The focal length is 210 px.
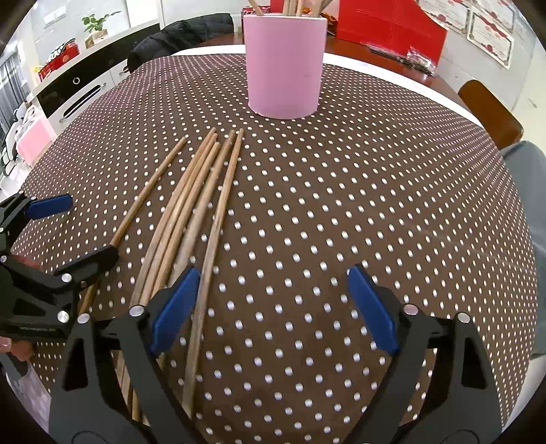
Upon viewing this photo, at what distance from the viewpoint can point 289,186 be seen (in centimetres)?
15.5

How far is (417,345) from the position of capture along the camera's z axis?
0.154ft

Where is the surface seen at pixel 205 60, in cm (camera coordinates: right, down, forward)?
(-14.4, -31.3, 34.1)

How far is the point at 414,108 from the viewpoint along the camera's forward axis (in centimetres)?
24.4

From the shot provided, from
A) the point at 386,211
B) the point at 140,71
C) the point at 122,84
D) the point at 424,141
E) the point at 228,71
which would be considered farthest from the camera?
the point at 140,71

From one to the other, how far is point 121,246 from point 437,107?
1.601 ft

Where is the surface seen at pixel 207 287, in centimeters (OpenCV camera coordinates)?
(-3.9, 4.5, 11.2)

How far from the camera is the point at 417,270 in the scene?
0.382ft

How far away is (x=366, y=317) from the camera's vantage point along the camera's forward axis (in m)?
0.082

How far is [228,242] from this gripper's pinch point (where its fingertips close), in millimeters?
34

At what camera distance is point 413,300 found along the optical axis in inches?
4.15

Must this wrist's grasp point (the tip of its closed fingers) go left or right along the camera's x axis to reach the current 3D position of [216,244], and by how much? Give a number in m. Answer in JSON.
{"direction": "left", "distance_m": 0.037}

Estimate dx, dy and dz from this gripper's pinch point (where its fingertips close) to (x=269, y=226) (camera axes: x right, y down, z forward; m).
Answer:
(-0.004, -0.026, 0.007)

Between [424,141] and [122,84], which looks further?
[122,84]

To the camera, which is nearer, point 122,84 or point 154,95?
point 154,95

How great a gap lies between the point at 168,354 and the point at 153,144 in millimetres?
193

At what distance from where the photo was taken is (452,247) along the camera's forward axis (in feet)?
0.406

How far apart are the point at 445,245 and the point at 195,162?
0.216 metres

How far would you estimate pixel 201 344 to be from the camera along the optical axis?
0.095 metres

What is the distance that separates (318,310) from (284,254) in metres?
0.039

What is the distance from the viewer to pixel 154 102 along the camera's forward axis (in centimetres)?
24.3

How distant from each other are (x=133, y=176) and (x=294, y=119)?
0.170 meters

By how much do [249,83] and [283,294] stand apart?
0.648 feet

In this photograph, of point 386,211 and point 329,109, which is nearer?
point 386,211

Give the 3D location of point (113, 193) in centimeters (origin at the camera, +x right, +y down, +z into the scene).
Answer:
(-14.8, -1.5, 15.2)

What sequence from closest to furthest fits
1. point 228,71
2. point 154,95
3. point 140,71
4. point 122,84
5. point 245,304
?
point 245,304
point 154,95
point 228,71
point 122,84
point 140,71

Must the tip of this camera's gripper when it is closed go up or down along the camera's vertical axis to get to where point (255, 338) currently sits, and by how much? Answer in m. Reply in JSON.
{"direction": "down", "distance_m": 0.032}
